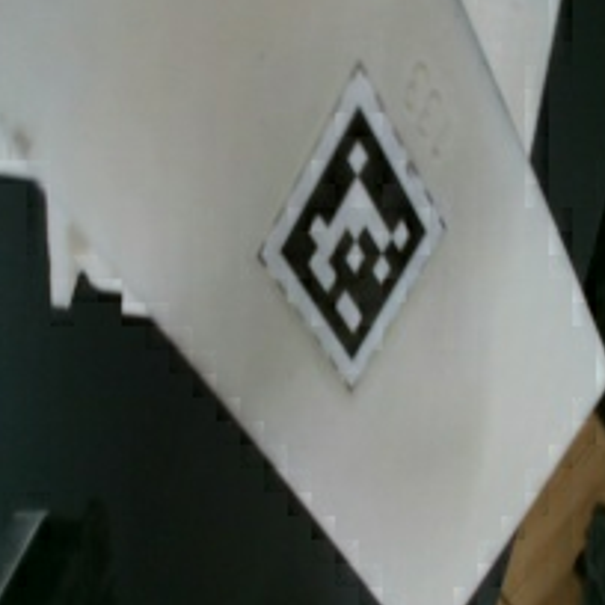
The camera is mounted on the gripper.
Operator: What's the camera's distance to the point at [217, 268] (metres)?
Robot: Roughly 0.08 metres.
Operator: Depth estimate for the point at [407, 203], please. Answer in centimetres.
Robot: About 8 centimetres from the camera.
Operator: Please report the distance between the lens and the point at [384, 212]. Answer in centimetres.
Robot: 8 centimetres or so.
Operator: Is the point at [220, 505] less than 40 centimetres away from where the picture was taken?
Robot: Yes
